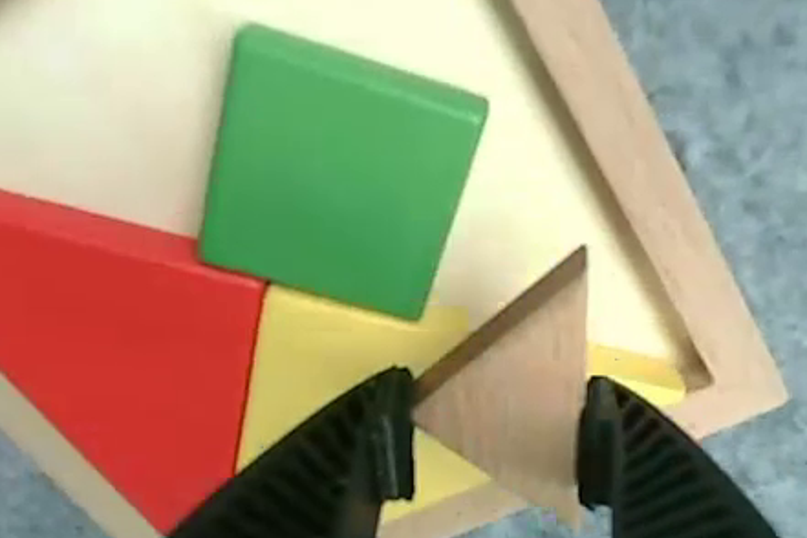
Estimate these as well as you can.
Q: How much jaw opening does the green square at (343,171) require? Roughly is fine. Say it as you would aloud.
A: three centimetres
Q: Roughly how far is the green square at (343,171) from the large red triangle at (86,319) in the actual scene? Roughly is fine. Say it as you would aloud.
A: five centimetres
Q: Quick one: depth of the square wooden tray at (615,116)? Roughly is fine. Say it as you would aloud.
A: eleven centimetres
